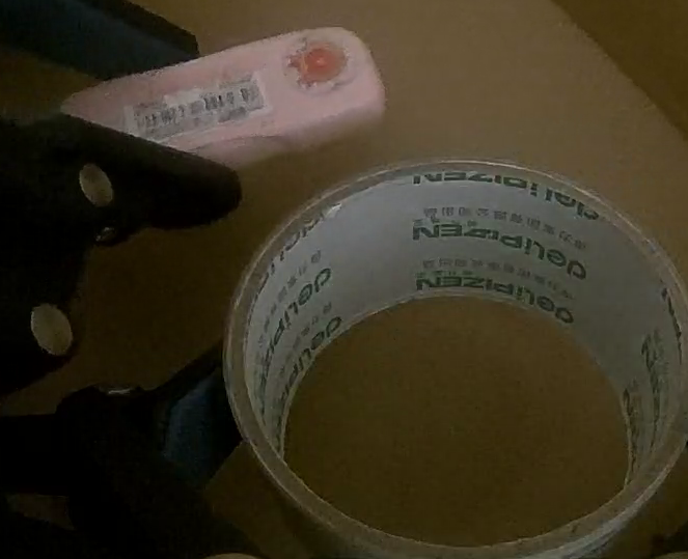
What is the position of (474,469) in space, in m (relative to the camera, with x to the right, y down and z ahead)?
(0.034, 0.052, 0.206)

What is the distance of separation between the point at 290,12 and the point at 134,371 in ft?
0.38

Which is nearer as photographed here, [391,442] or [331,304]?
[331,304]

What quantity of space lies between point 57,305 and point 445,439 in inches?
5.22

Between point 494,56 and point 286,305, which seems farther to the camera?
point 494,56

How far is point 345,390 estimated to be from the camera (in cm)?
20.9

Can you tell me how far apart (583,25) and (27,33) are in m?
0.17

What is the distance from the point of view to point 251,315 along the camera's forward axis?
12.5cm

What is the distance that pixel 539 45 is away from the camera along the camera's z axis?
229mm

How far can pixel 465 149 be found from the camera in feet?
0.73

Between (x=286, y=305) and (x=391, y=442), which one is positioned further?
(x=391, y=442)

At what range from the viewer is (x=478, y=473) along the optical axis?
0.21 meters

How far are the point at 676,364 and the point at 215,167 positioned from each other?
9.1 cm

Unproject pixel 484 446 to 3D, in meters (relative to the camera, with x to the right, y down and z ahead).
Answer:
(0.037, 0.046, 0.207)

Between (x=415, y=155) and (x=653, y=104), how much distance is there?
79 mm

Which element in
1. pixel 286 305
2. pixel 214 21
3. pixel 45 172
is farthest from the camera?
pixel 214 21

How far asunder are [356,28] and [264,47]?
8.2cm

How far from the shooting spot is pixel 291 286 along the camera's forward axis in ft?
0.46

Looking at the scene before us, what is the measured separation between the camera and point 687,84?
0.20m

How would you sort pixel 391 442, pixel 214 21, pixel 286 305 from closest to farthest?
pixel 286 305 < pixel 391 442 < pixel 214 21

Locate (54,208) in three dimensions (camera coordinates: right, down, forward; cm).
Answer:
(-4.0, -0.8, 10.0)

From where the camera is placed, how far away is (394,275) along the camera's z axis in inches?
6.35

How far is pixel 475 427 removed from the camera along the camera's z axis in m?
0.21
